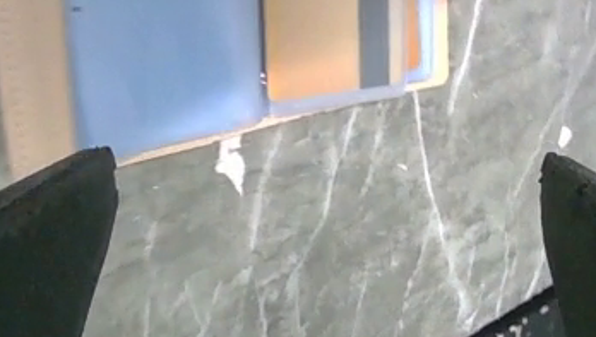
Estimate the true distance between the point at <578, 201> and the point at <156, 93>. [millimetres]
It's about 135 millimetres.

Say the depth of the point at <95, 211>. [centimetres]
It's about 14.1 centimetres away.

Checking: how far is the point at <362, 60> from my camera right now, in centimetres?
Approximately 25.0 centimetres.

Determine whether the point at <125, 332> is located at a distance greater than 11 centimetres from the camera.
yes

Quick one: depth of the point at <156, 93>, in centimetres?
21.8 centimetres.

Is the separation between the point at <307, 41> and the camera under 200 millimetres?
no

